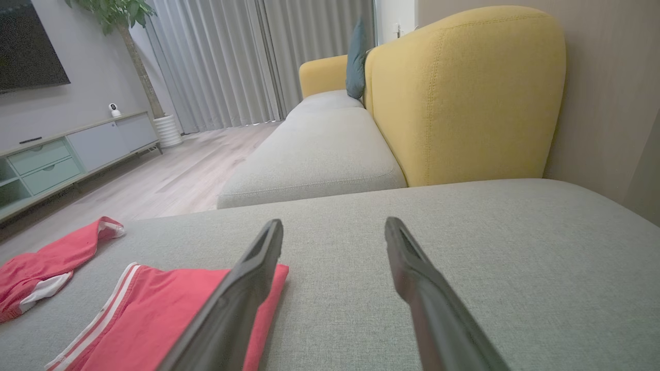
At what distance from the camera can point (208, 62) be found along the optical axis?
3477 mm

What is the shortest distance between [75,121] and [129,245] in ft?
9.549

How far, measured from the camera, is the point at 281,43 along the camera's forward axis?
10.968 feet

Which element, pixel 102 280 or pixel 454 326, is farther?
pixel 102 280

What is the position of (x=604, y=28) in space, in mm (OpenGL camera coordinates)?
(504, 327, -428)

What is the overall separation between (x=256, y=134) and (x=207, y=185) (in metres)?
1.492

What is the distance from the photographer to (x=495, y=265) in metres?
0.298

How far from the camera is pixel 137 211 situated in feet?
5.220

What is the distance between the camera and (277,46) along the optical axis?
3.362 metres

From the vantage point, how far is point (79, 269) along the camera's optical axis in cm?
43.1

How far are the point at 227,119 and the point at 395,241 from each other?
168.70 inches

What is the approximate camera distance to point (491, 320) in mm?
243

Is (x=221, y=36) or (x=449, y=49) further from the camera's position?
(x=221, y=36)

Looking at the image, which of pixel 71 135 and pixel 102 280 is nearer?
pixel 102 280

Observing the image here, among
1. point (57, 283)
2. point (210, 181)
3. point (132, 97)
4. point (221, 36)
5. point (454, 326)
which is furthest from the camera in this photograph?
point (221, 36)

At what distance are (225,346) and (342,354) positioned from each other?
208 millimetres

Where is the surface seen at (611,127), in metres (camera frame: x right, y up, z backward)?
(0.523, 0.147, -0.445)

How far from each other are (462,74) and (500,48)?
0.082m

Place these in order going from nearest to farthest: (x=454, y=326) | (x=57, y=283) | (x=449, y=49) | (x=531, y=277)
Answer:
(x=454, y=326) → (x=531, y=277) → (x=57, y=283) → (x=449, y=49)

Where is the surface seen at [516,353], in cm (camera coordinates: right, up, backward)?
(16.4, -13.0, -21.6)

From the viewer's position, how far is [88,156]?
2.086 metres

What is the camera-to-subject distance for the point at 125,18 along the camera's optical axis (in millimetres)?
2654

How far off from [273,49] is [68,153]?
2.584 metres
